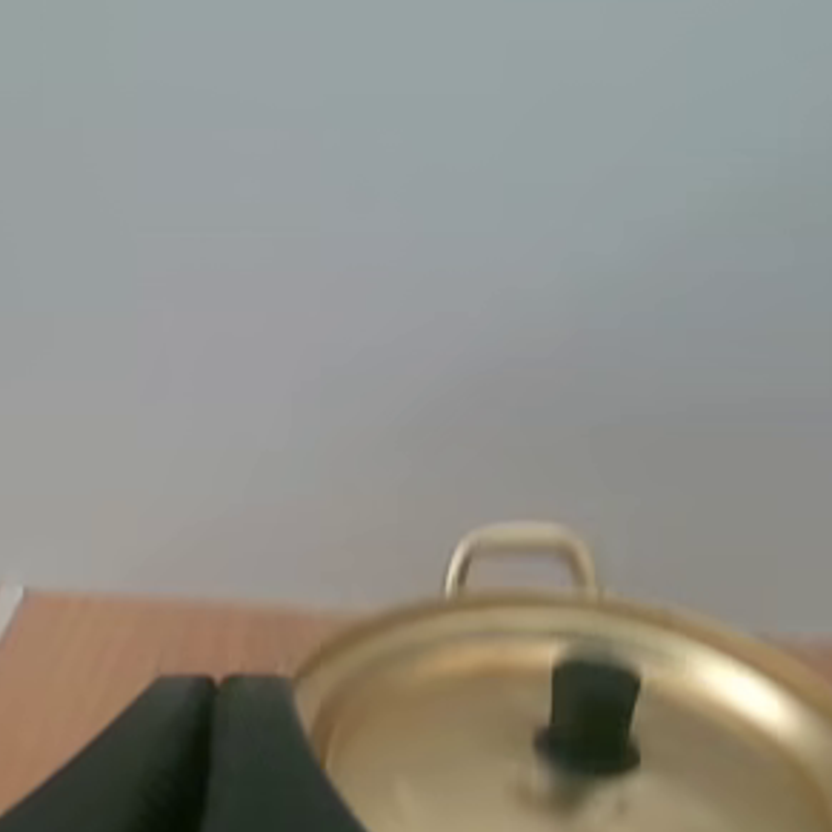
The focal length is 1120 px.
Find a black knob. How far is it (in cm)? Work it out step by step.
Location: (584, 741)
Edges: (586, 776), (591, 656)
Size in pixels = √((591 − 586)² + (776 − 656)²) = 120 px
Real size ≈ 3.0 cm
Depth = focal length × real size / size in pixels = 1120 × 3.0 / 120 = 28.0 cm
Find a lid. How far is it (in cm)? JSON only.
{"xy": [627, 790], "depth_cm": 27.5}
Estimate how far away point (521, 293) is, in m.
0.45
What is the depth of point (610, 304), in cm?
44.8
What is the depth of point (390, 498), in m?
0.49
